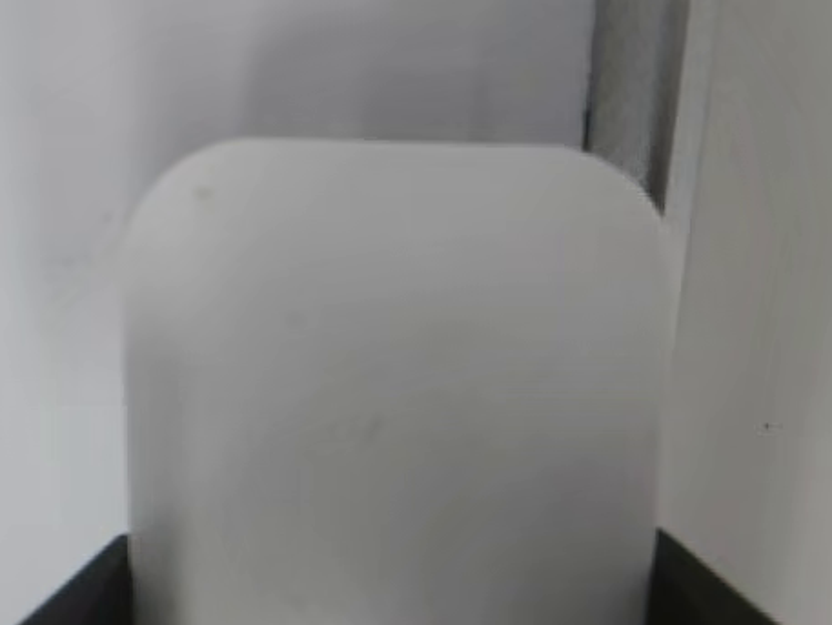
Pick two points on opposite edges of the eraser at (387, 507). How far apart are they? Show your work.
Physical span: about 6.0 cm
Edges: (132, 506), (654, 510)
Apparent span = sqrt((654 - 132)^2 + (510 - 506)^2) = 522 px
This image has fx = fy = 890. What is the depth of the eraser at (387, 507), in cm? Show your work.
Distance = focal length * physical span / apparent span = 890 * 6.0 / 522 = 10.2 cm
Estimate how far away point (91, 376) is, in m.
0.166
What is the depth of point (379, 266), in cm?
9.6
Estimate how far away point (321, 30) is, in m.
0.146
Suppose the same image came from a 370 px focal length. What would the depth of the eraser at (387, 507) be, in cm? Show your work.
Distance = focal length * physical span / apparent span = 370 * 6.0 / 522 = 4.3 cm
